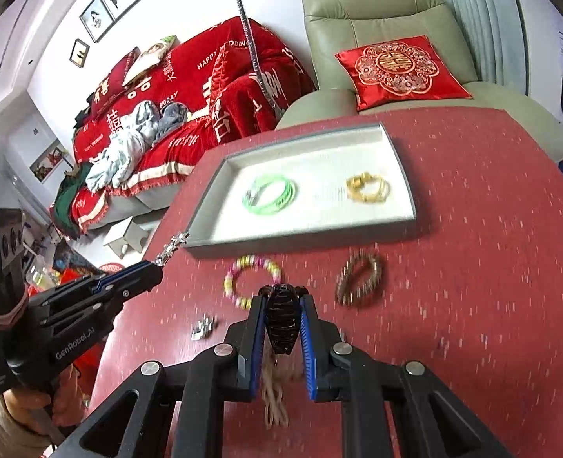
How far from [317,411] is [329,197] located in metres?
0.25

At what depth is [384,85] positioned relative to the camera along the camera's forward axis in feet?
2.06

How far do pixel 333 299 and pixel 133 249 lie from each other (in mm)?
1678

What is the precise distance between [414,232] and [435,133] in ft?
0.76

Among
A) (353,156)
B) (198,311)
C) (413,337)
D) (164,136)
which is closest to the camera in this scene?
(413,337)

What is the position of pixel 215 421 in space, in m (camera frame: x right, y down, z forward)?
(-0.016, 0.046, 0.043)

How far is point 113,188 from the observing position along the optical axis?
1.26 m

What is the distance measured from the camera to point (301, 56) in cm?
123.3

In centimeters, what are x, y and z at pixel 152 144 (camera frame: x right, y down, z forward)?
(-75.9, -50.9, 122.2)

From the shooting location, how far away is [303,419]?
0.15m

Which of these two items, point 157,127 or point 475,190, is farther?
point 157,127

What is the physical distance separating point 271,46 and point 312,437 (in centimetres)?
156.8

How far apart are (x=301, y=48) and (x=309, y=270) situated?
1502 mm

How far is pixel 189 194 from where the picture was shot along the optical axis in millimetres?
474

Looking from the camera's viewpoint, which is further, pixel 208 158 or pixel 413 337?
pixel 208 158

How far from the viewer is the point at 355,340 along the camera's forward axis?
7.39 inches

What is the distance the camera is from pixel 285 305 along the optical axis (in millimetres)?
111

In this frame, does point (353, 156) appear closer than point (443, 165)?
No

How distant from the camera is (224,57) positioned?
0.79 meters

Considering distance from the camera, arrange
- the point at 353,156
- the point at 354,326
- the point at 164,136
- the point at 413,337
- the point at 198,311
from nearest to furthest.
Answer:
1. the point at 413,337
2. the point at 354,326
3. the point at 198,311
4. the point at 353,156
5. the point at 164,136

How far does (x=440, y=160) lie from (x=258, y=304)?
335 mm

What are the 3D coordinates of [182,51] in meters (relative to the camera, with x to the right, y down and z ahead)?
(-0.635, -1.164, 1.158)

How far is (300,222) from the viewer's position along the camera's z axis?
0.30 metres
